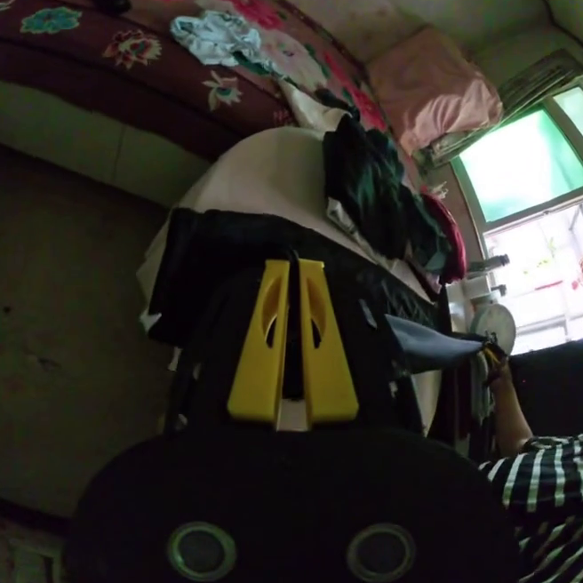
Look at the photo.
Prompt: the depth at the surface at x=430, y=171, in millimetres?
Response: The camera is 2356mm from the surface at x=430, y=171.

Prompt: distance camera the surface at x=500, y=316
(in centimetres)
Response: Depth: 153.4cm.

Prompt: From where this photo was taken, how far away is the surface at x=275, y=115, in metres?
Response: The surface at x=275, y=115 sits about 0.850m away.

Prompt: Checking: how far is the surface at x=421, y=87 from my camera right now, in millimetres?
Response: 1740mm, roughly.

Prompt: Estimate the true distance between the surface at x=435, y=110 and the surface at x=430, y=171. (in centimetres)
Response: My estimate is 73.9cm.

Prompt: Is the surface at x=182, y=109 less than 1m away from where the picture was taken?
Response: Yes

